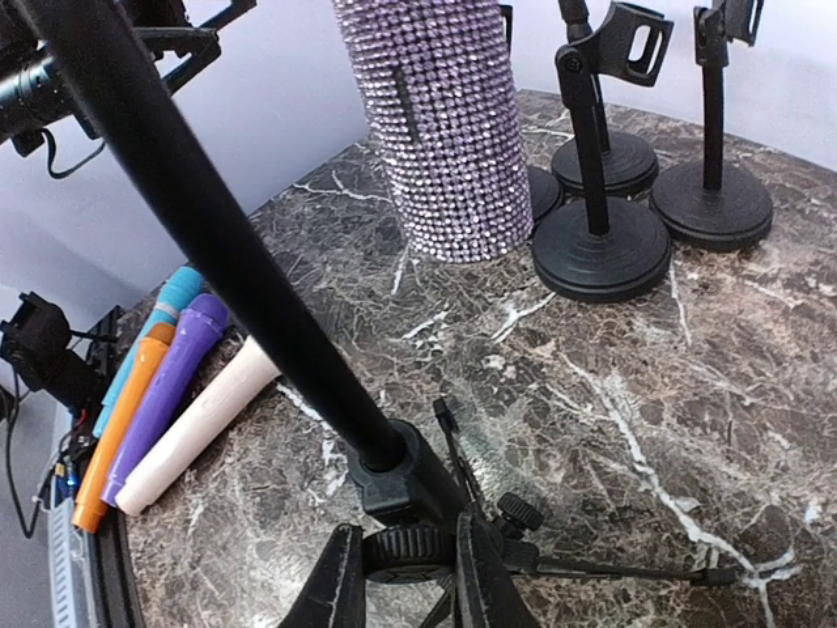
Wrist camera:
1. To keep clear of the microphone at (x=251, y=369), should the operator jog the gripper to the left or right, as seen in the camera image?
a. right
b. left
a. right
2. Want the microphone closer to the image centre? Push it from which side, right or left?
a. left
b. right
a. left
